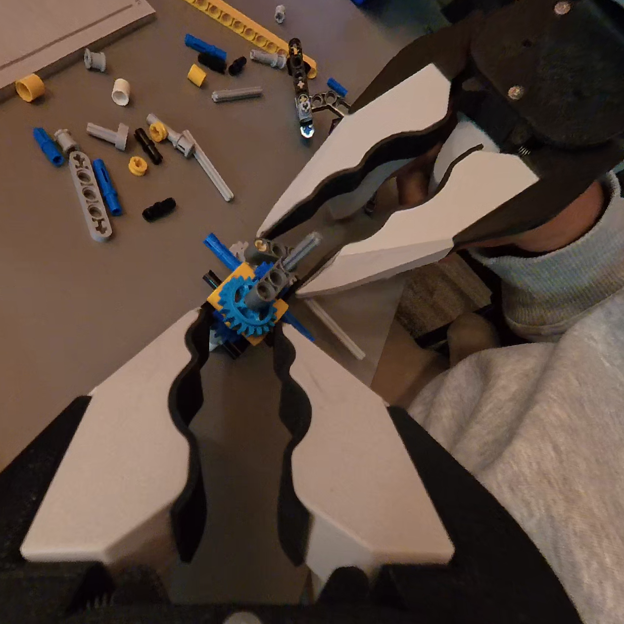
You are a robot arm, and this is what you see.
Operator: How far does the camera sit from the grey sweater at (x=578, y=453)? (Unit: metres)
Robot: approx. 0.165 m
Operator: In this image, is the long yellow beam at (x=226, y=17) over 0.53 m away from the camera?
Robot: no
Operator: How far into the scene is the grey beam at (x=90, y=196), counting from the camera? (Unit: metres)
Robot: approx. 0.156 m
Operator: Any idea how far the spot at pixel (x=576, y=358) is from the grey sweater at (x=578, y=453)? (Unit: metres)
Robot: approx. 0.068 m
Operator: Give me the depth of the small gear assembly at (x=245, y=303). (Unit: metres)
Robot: approx. 0.137 m
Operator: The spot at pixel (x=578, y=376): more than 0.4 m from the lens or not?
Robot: no
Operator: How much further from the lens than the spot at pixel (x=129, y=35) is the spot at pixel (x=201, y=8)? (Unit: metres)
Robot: approx. 0.046 m
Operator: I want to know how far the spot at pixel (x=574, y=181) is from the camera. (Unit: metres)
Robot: approx. 0.182 m
